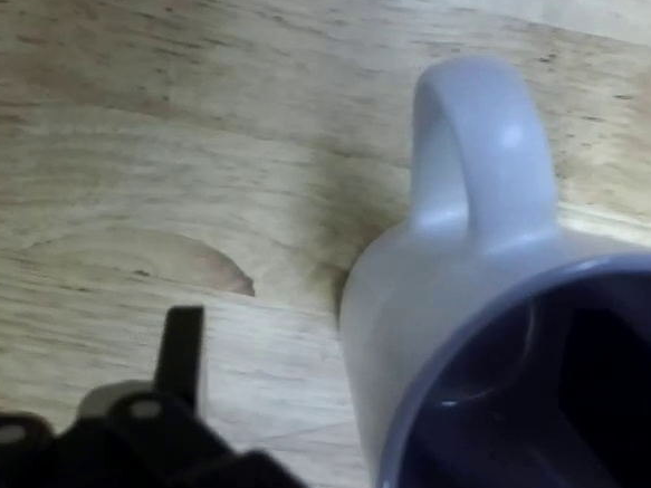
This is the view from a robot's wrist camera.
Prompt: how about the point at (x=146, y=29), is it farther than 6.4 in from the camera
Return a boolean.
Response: true

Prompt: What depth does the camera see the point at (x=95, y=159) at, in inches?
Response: 10.1

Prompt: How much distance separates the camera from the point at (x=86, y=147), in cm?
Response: 25.5

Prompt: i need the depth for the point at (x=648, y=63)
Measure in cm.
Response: 26.8

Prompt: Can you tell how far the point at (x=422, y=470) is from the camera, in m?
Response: 0.229

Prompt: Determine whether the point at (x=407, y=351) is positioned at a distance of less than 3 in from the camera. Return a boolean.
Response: false

